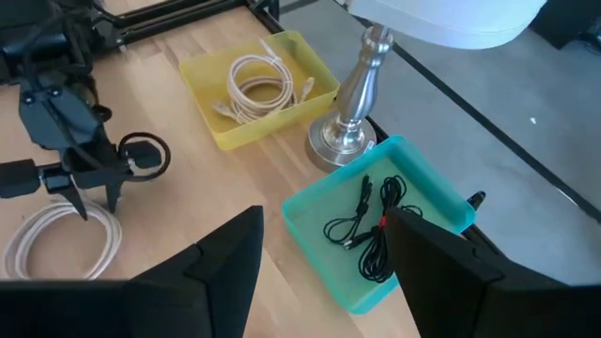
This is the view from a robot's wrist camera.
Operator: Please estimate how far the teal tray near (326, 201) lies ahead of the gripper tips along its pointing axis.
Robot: 14.8 inches
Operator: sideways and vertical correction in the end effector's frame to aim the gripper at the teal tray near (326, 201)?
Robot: right: 1.4 inches and down: 7.2 inches
